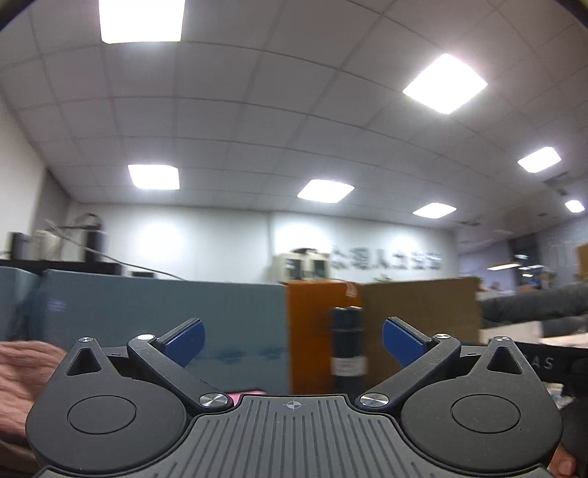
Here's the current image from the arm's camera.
[INFO] range to the surface at x=107, y=199 (feet): 11
[INFO] the surface at x=186, y=179 camera distance (feet): 11
[INFO] straight-line distance the surface at x=107, y=199 to the surface at x=454, y=68 (feet): 15
[INFO] Distance (the surface at x=178, y=260, the surface at x=186, y=179) (feet): 4
[INFO] farther from lens, the surface at x=225, y=328 or the surface at x=519, y=164: surface at x=519, y=164
[INFO] the surface at x=178, y=260 depth from viewpoint (feet): 12
[INFO] the surface at x=454, y=68 vs the surface at x=423, y=251 closest: surface at x=454, y=68
